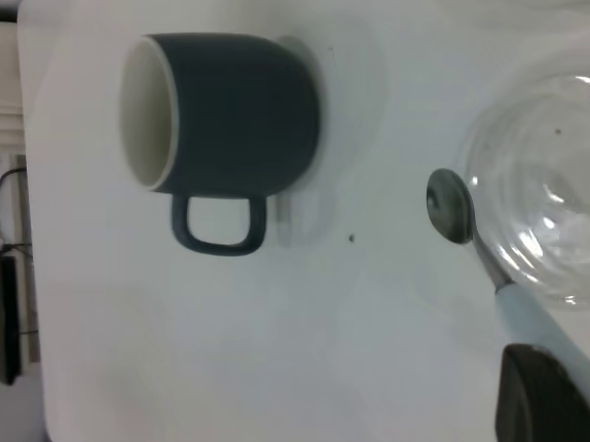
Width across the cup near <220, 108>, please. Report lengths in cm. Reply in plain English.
The physical width of the cup near <220, 108> comes out to 10.5 cm.
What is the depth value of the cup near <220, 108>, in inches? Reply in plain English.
The z-distance from the camera to the cup near <220, 108> is 11.9 in.
